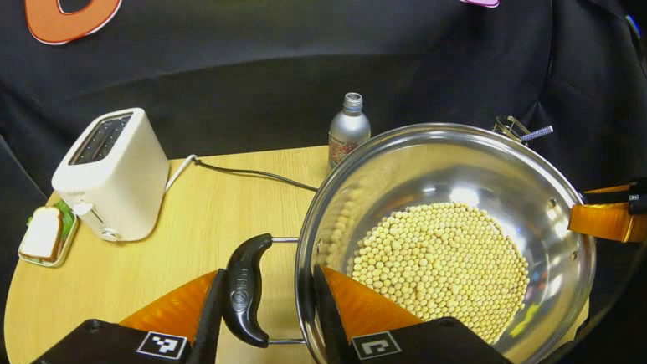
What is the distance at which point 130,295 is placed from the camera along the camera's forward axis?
276 mm

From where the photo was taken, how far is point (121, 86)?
413 mm

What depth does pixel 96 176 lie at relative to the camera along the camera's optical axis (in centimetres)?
24.6

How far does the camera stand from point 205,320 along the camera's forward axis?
8.9cm

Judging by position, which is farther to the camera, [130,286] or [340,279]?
[130,286]

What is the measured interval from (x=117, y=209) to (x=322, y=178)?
0.341 m

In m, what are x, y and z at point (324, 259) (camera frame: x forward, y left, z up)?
(0.174, -0.002, -0.059)

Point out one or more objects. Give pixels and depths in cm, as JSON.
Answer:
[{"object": "wooden table", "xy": [120, 271], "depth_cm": 29.9}, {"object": "white toaster", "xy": [110, 175], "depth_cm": 26.0}, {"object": "small tray", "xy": [69, 238], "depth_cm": 29.9}, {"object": "steel pot", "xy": [454, 179], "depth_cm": 24.2}]

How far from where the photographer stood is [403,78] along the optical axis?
57.7cm

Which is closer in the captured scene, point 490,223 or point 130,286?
point 490,223

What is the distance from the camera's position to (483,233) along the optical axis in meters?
0.223

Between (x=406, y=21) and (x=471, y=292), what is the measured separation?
57.7 cm

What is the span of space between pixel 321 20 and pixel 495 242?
0.519 metres

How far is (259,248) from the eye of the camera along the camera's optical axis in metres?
0.151

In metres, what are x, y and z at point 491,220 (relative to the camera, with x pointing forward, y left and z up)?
(0.231, -0.172, -0.047)

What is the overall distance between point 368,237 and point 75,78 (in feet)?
2.146

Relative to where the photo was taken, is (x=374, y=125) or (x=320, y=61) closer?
(x=320, y=61)

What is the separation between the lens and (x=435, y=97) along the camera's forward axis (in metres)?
0.618
